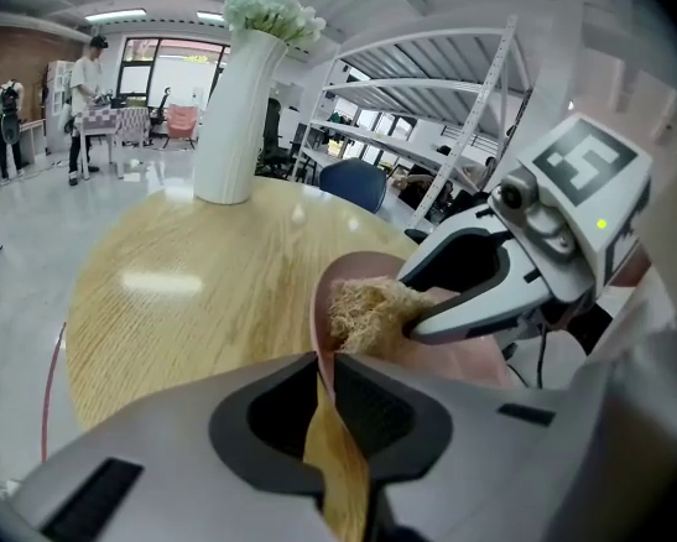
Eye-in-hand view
Q1. Please identify which of the point at x=224, y=264 and the round wooden table near x=175, y=279 is nearest the camera.
A1. the round wooden table near x=175, y=279

